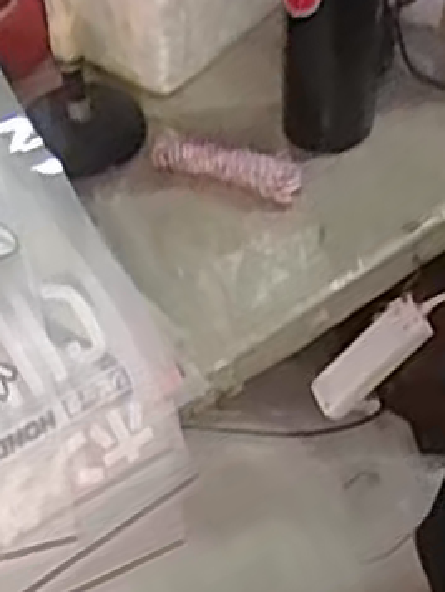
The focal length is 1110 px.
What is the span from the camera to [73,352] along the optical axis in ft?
2.49

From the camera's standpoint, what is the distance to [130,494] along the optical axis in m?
0.79

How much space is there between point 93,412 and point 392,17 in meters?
0.52

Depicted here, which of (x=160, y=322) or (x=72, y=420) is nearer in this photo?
(x=72, y=420)

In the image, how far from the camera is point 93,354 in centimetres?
76.4

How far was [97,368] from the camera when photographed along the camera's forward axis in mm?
764

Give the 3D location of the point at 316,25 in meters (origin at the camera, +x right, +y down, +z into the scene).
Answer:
(0.075, -0.214, 0.930)

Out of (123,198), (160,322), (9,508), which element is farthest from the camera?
(123,198)

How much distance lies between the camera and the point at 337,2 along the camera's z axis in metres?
0.91

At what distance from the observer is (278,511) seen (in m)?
1.10

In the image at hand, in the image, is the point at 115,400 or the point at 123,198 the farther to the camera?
the point at 123,198

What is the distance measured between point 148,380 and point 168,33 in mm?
369

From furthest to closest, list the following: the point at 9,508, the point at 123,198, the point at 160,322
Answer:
the point at 123,198
the point at 160,322
the point at 9,508

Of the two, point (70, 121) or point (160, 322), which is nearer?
point (160, 322)

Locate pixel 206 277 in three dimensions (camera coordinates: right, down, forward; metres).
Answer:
(-0.013, -0.014, 0.907)

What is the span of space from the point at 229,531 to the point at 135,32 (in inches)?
18.43

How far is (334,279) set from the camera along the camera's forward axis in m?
0.88

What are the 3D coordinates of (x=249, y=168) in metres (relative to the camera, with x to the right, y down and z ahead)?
(0.023, -0.105, 0.954)

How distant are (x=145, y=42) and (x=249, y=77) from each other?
0.11 metres

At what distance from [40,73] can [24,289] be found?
0.38 metres

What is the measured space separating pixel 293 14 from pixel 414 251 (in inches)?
8.20

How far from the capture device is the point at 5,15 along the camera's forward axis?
1059 mm

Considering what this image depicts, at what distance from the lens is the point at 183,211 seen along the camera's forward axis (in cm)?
96.3
